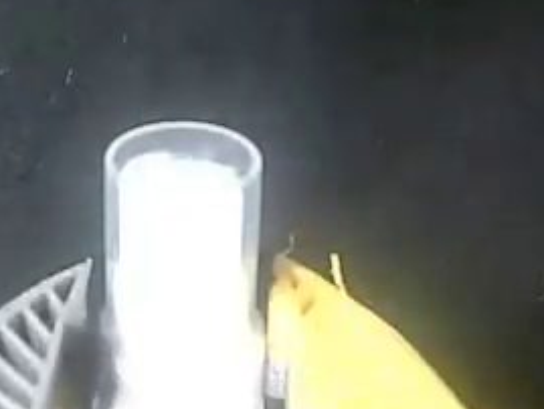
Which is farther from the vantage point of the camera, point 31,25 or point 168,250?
point 31,25

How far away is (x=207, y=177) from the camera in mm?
120

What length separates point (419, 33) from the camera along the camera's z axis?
0.198 metres

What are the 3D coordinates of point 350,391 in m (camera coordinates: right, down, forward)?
(0.009, 0.022, 0.109)

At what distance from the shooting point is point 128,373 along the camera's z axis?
0.125 m

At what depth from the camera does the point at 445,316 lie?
8.80 inches

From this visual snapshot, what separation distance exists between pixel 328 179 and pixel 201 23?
0.046m

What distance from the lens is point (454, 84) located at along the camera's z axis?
0.662ft

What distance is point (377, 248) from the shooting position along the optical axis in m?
0.217

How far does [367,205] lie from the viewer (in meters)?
0.213

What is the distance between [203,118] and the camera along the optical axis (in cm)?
20.6

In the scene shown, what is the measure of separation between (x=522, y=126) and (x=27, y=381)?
5.26 inches

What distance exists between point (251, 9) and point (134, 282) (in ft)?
0.303

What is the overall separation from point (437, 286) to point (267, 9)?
77 millimetres

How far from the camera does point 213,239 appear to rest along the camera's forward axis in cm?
11.9

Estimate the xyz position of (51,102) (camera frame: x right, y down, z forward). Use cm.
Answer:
(-5.0, -2.3, 20.5)

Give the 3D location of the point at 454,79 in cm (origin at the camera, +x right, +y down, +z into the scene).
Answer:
(4.0, -2.7, 20.1)

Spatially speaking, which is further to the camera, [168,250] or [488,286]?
[488,286]

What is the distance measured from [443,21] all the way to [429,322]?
0.073 metres

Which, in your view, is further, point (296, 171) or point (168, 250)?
point (296, 171)
